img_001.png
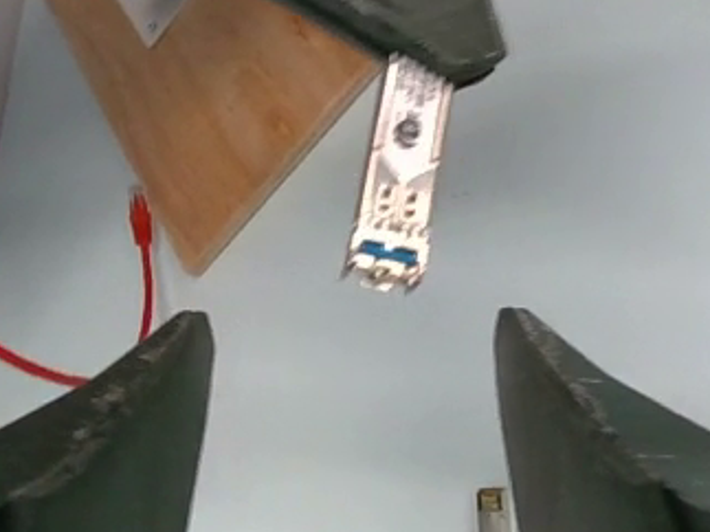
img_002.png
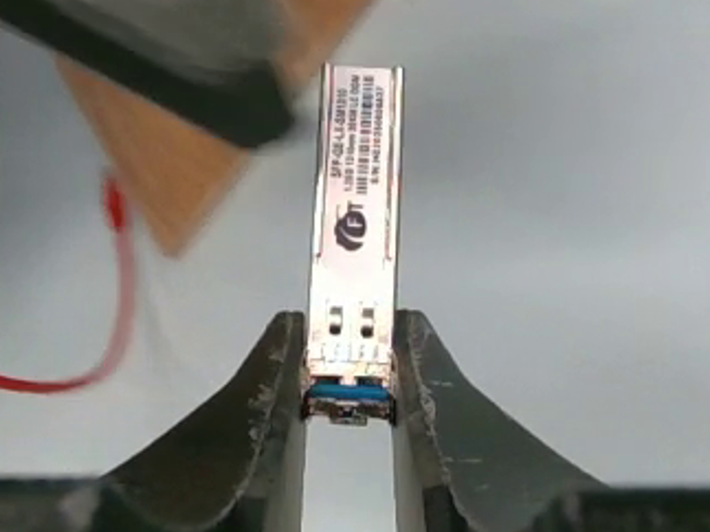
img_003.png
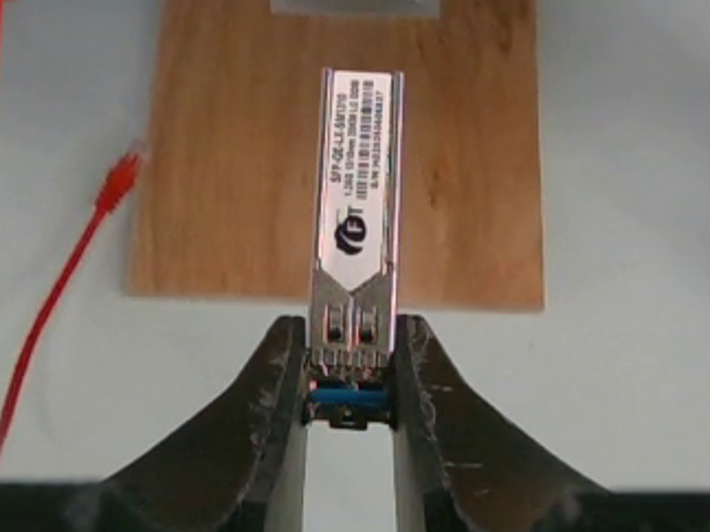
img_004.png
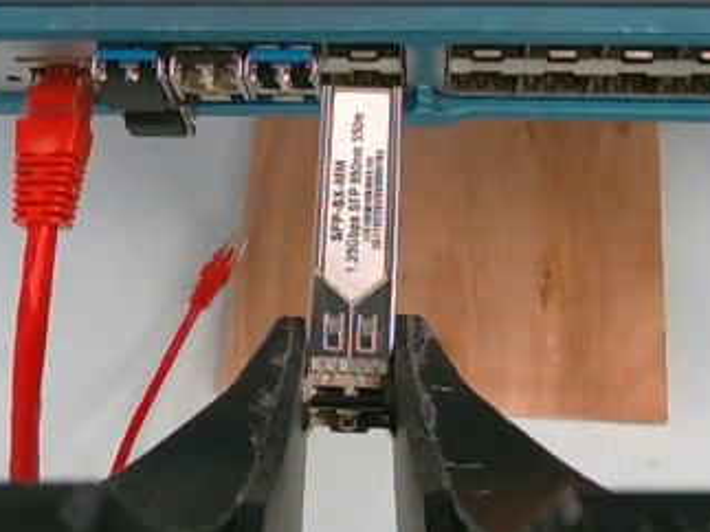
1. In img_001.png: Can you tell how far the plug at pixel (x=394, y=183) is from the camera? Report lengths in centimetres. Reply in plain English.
The plug at pixel (x=394, y=183) appears at a camera distance of 16.9 centimeters.
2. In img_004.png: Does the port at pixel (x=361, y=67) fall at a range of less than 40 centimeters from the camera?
Yes
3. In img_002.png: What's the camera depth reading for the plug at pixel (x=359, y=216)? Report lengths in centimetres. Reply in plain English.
The z-distance from the camera to the plug at pixel (x=359, y=216) is 13.6 centimeters.
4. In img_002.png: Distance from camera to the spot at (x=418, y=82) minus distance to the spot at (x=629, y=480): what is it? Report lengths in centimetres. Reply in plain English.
Seen from the camera, the spot at (x=418, y=82) lies further off than the spot at (x=629, y=480) by about 8.4 centimeters.
